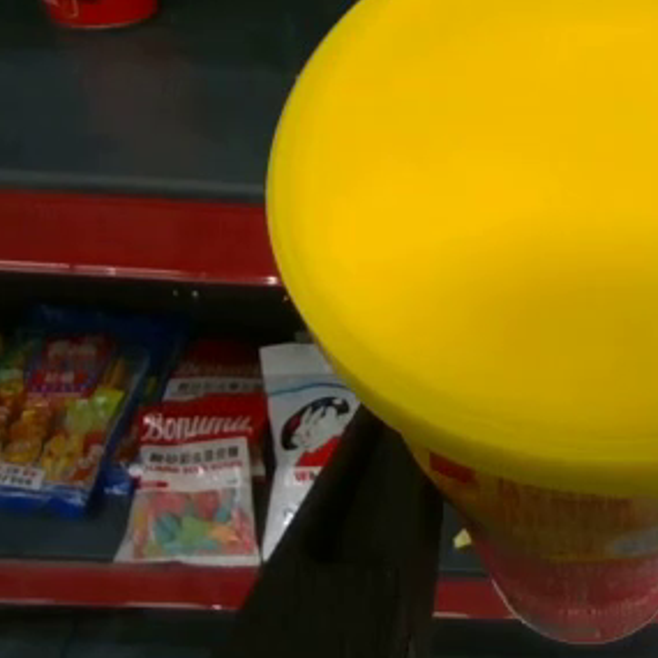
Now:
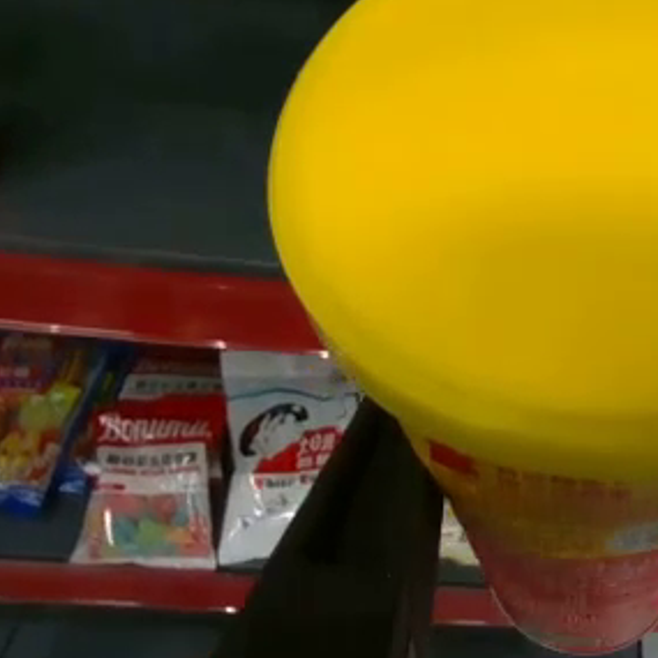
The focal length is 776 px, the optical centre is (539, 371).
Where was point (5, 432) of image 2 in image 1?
[51, 435]
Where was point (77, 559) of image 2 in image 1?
[121, 559]
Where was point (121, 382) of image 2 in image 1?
[163, 385]
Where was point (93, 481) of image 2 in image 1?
[137, 481]
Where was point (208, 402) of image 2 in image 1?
[249, 400]
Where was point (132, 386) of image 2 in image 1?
[174, 389]
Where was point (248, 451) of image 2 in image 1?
[289, 445]
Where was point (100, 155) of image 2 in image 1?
[133, 107]
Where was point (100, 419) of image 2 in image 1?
[143, 419]
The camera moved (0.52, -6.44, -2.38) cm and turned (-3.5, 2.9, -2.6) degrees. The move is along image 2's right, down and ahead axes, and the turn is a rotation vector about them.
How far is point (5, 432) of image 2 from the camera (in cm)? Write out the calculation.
In image 1: (51, 435)
Lens distortion: small
With the camera's turn undone = (51, 435) rotated by (3.5, -2.9, 2.6) degrees = (-6, 365)
Shift in y = 365 - 432 = -67 px
Pixels from centre = 365 - 371 = -6 px
Depth = (focal length × move down - pixels from centre × move ahead) / shift = (776 × (-6.44) - (-6) × (-2.38)) / (-67) = (-4997.44 - 14.28) / (-67) = -5011.72 / (-67) = 74.8 cm
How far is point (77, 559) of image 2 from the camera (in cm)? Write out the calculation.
In image 1: (121, 559)
Lens distortion: small
With the camera's turn undone = (121, 559) rotated by (3.5, -2.9, 2.6) degrees = (67, 494)
Shift in y = 494 - 559 = -65 px
Pixels from centre = 494 - 371 = 123 px
Depth = (focal length × move down - pixels from centre × move ahead) / shift = (776 × (-6.44) - 123 × (-2.38)) / (-65) = (-4997.44 - (-292.74)) / (-65) = -4704.7 / (-65) = 72.4 cm
